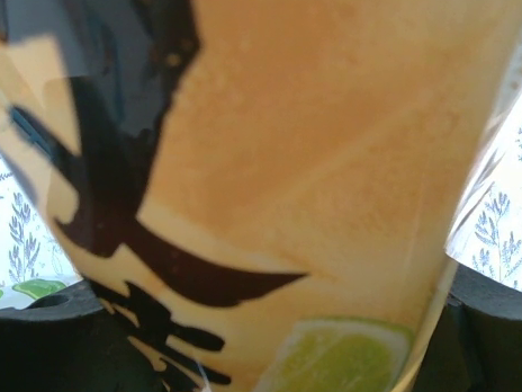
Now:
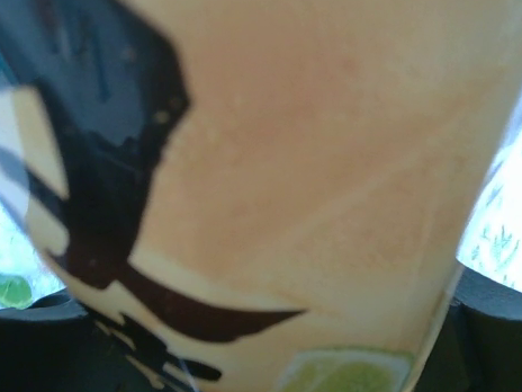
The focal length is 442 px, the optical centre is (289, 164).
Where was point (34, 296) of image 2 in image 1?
hidden
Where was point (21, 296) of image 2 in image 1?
hidden
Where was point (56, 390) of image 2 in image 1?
on the gripper
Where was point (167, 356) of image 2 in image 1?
on the gripper
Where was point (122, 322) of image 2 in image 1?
on the gripper
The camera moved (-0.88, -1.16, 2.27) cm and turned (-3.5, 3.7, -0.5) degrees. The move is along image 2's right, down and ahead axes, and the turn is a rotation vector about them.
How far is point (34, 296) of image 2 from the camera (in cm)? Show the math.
Match in image 1: hidden, so can't triangulate
Estimated depth ≈ 34.1 cm
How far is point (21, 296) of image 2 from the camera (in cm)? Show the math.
Match in image 1: hidden, so can't triangulate
Estimated depth ≈ 32.4 cm
